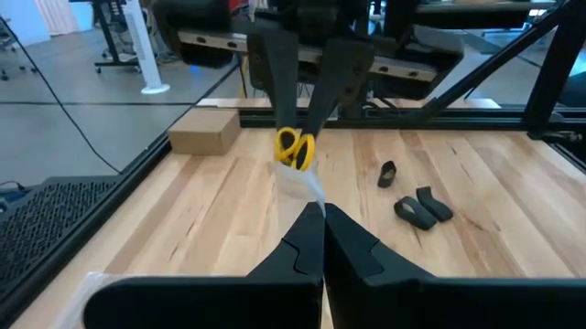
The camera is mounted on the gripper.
(1) What's the small cardboard box at pixel column 204, row 132's width? Reply in plain English.
Solution: Around 0.136 m across.
